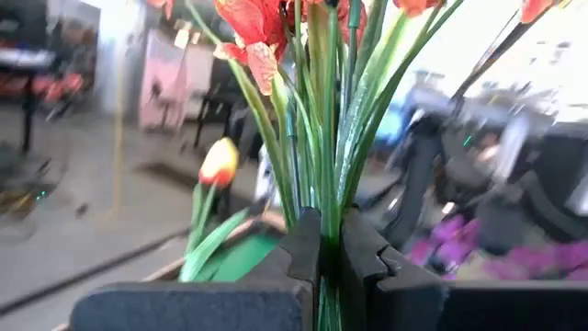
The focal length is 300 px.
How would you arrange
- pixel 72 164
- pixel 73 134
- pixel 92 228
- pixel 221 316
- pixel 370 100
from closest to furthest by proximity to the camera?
pixel 221 316 → pixel 370 100 → pixel 92 228 → pixel 72 164 → pixel 73 134

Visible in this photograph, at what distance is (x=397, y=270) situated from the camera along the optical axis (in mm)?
62

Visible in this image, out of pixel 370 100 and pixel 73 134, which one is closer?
pixel 370 100

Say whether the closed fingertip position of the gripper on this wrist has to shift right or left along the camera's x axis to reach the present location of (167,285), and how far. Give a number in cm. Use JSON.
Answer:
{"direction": "left", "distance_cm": 2.5}

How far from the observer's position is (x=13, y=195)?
7.304 feet

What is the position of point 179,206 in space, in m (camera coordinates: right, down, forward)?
(-1.075, 0.350, 2.728)

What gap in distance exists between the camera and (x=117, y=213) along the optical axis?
2342mm

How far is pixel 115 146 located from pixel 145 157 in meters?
0.490

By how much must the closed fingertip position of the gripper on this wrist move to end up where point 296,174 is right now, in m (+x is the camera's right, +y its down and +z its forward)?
(-0.010, -0.017, 0.002)

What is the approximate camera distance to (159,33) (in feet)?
14.093

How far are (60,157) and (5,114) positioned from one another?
40.30 inches

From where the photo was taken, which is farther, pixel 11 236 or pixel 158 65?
pixel 158 65

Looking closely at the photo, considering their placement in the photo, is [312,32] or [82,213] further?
[82,213]

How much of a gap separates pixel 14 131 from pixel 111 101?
1282 millimetres

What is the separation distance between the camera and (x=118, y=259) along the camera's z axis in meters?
1.828

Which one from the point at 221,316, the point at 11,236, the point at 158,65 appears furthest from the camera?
the point at 158,65

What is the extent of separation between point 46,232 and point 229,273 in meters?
1.976

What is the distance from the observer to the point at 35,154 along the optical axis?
9.512 ft

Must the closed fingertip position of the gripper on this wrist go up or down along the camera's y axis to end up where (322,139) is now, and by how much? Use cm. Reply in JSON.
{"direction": "up", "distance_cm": 2.9}

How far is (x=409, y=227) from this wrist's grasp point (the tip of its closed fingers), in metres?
0.617

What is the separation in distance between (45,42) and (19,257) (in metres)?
1.905

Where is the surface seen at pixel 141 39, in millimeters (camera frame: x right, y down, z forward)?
(-2224, -1846, 4216)

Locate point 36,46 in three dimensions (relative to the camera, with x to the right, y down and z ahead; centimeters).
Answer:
(-218.5, -102.2, 247.3)

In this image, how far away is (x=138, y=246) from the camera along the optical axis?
199.6 cm

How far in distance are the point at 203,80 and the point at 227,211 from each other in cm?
272.8

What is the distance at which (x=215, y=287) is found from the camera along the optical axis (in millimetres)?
35

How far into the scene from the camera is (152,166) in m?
3.505
